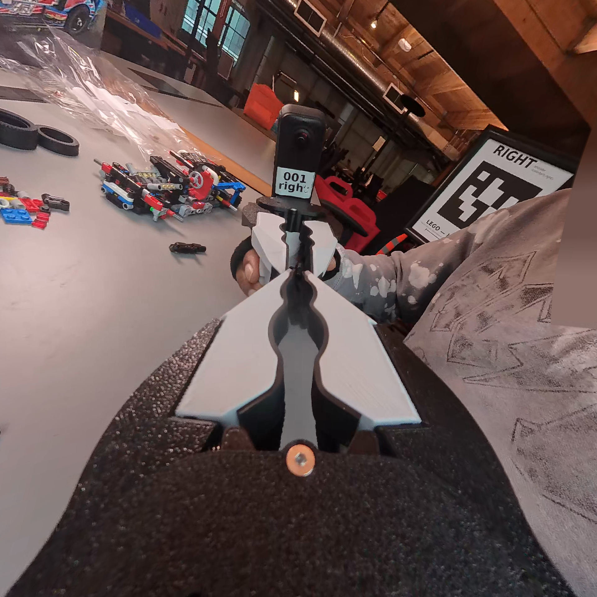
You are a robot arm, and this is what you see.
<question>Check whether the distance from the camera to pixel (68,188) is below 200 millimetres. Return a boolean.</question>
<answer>False</answer>
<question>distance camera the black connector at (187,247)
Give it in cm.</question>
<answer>31.2 centimetres.</answer>
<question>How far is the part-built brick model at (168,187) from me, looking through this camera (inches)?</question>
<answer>13.3 inches.</answer>
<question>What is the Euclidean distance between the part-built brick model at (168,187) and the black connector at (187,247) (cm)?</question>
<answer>9.9 centimetres.</answer>
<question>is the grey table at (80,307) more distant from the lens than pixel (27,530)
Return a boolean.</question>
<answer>True</answer>
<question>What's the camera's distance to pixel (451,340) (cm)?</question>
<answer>26.9 centimetres.</answer>
